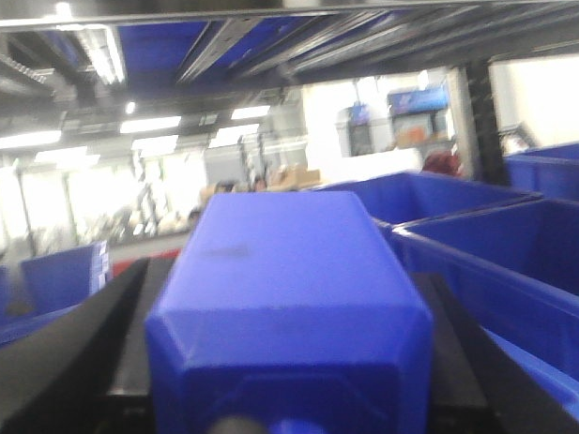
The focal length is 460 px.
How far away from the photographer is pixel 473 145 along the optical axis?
1248mm

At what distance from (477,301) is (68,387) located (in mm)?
631

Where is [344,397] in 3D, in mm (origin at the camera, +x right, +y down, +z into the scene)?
(8, 26, 69)

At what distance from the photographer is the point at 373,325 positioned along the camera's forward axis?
72mm

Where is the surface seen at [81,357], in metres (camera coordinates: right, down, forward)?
(-0.033, 0.022, 0.075)

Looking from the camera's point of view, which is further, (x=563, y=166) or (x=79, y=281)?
(x=563, y=166)

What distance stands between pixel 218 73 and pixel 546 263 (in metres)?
0.80

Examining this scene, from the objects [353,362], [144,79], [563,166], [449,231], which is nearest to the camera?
[353,362]

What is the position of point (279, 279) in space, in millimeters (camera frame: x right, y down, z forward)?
(-2, 11, 82)

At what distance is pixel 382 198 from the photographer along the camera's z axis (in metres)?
1.29

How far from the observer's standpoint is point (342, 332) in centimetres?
7.1

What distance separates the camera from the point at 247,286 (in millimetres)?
80

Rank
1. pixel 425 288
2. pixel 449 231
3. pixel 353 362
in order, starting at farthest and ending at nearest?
pixel 449 231, pixel 425 288, pixel 353 362

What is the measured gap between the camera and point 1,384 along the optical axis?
65 mm

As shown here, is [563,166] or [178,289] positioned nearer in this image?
[178,289]

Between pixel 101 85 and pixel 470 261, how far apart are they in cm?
81.1

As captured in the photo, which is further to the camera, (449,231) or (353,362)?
(449,231)

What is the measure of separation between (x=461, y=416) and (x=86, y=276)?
89.6 cm

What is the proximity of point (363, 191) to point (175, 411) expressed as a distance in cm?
122.9

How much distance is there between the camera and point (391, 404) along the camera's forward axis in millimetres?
69

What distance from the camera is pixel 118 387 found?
7.9cm

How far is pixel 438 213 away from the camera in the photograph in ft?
3.98

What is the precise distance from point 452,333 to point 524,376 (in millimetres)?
15
